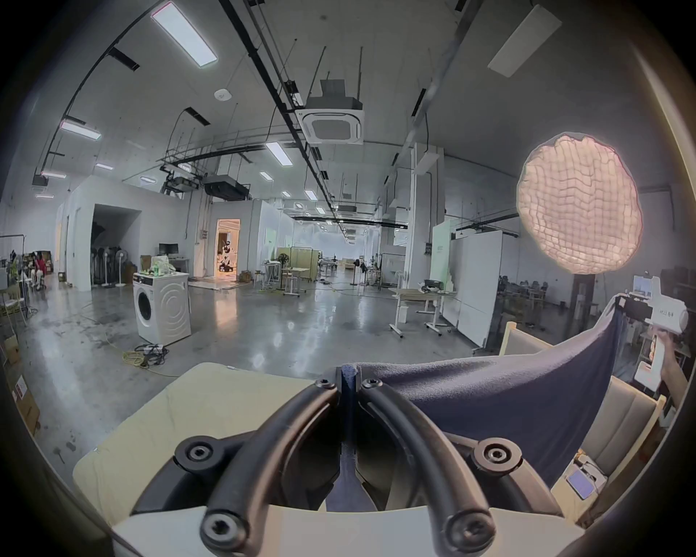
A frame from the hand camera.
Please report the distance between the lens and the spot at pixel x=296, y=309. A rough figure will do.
About 4.4 metres.
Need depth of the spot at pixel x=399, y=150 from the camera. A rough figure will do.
About 6.0 metres.
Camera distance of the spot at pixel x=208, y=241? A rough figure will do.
About 6.6 metres.
